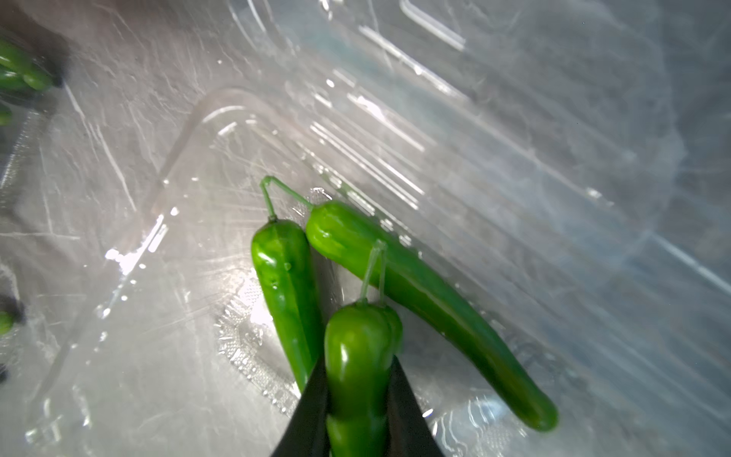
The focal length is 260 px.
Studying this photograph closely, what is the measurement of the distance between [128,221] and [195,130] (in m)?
0.06

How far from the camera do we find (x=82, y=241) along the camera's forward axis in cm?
14.8

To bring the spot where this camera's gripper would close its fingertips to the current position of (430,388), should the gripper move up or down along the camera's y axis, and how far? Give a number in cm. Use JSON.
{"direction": "down", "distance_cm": 2.0}

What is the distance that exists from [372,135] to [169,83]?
113mm

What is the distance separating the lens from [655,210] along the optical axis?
0.333 ft

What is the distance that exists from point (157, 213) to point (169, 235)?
0.01 meters

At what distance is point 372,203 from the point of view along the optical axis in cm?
12.0

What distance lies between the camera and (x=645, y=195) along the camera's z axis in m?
0.10

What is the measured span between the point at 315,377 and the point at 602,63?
15.6 centimetres

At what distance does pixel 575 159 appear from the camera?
106mm

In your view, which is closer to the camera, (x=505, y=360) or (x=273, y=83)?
(x=505, y=360)

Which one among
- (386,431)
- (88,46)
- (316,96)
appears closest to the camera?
(386,431)

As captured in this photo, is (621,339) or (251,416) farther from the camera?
(251,416)

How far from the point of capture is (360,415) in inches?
2.99

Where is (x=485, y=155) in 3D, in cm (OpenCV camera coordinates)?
(5.5, -2.7, 11.1)

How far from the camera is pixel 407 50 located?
0.12 m

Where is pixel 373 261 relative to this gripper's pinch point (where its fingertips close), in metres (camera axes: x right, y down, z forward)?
(0.006, -0.037, 0.006)

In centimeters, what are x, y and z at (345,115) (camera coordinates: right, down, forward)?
(-0.6, -4.7, 12.1)

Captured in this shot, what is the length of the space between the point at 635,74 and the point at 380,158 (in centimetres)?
10.5

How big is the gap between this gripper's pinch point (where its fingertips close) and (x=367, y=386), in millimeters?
20

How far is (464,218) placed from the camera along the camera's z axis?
11.3 cm

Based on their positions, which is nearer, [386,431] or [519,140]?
[386,431]

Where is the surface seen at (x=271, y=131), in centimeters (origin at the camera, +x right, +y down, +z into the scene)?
(-4.3, -4.2, 12.7)

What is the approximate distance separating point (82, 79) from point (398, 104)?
7.06 inches

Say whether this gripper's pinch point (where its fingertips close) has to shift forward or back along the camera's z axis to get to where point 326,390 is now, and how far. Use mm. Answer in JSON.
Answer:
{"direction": "back", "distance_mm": 17}

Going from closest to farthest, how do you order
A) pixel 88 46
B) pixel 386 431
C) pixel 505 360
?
pixel 386 431
pixel 505 360
pixel 88 46

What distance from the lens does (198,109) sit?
13.4cm
